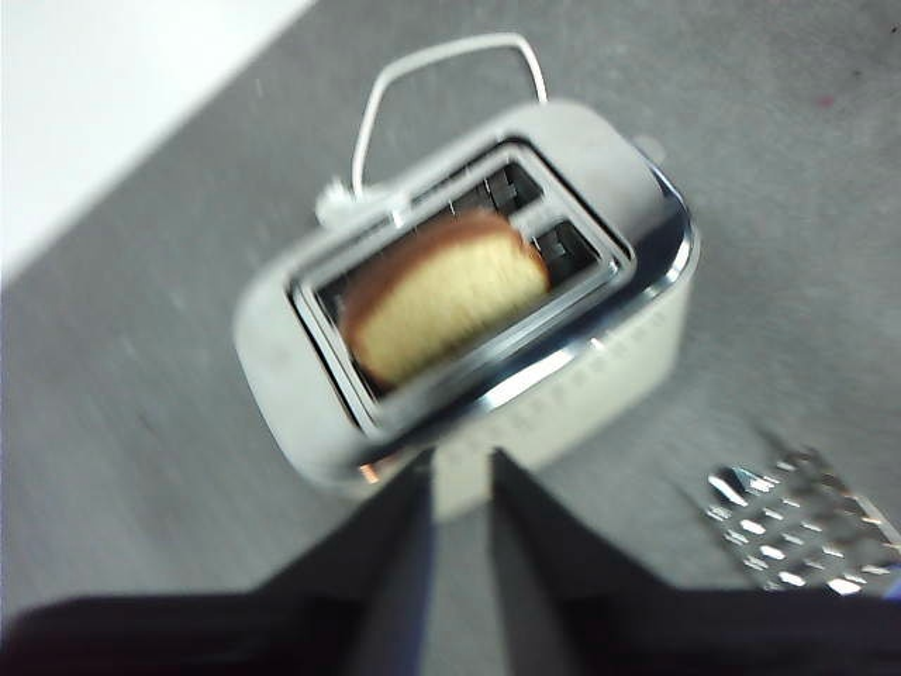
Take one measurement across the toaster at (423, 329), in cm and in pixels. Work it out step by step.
Actual span ≈ 24.9 cm
Edges: (293, 467), (613, 130)
Span in pixels = √((613 - 293)² + (467 - 130)²) = 465 px
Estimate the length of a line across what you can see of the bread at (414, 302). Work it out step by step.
Actual span ≈ 10.4 cm
Edges: (346, 344), (521, 239)
Span in pixels = √((521 - 346)² + (344 - 239)²) = 204 px
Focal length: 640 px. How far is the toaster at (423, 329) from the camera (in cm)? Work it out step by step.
Depth = focal length · actual span / span in pixels = 640 · 24.9 / 465 = 34.3 cm
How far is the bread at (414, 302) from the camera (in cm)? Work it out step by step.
Depth = focal length · actual span / span in pixels = 640 · 10.4 / 204 = 32.6 cm
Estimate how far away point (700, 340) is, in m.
0.484
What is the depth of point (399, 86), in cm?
63.6
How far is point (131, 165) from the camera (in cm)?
69.7
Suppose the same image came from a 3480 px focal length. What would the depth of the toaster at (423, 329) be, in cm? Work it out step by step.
Depth = focal length · actual span / span in pixels = 3480 · 24.9 / 465 = 186.3 cm
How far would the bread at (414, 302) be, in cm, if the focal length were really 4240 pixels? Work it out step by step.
Depth = focal length · actual span / span in pixels = 4240 · 10.4 / 204 = 216.2 cm
